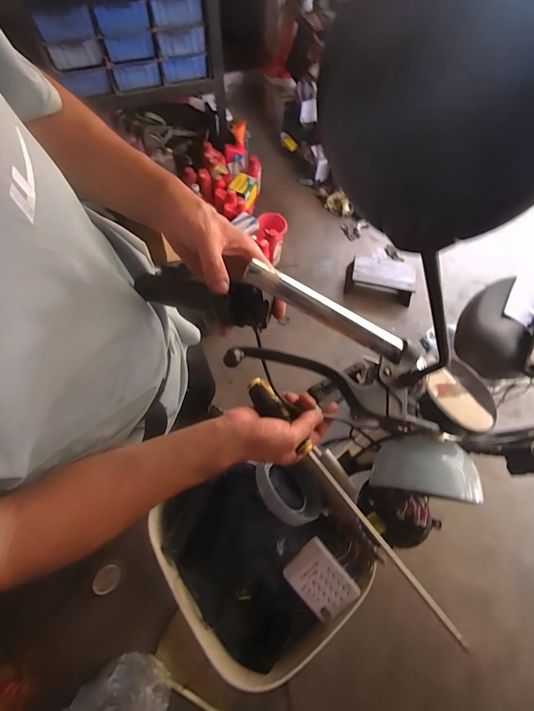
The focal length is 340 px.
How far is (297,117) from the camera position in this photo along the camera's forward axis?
2039 millimetres

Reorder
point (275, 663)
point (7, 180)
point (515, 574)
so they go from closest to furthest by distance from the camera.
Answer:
point (7, 180) → point (275, 663) → point (515, 574)

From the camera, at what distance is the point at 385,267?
1727 mm

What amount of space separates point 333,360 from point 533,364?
88.5 centimetres

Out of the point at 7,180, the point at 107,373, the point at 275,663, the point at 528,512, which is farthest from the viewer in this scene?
the point at 528,512

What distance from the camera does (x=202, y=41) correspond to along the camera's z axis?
150.8 centimetres

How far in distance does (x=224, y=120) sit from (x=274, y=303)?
6.990 ft

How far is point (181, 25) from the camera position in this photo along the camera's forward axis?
4.722ft

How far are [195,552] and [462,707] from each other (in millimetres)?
1330

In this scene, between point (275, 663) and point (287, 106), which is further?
point (287, 106)

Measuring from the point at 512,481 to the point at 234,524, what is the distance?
1.406 metres

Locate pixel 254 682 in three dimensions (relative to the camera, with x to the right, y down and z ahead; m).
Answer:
(-0.018, 0.474, 0.489)

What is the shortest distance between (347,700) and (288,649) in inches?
39.51

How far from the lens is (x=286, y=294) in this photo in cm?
31.1

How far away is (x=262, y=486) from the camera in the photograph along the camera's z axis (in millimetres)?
584

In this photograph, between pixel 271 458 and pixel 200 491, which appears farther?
pixel 200 491

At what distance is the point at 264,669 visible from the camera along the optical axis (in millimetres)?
524

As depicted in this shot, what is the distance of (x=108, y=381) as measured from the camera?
1.117 ft

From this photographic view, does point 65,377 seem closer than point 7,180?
No

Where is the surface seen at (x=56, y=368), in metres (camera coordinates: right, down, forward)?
(-0.172, 0.011, 0.275)

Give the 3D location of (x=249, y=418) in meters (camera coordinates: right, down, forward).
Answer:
(-0.020, 0.073, 0.388)

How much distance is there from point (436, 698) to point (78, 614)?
4.236 feet

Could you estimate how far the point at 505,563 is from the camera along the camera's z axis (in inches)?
49.72
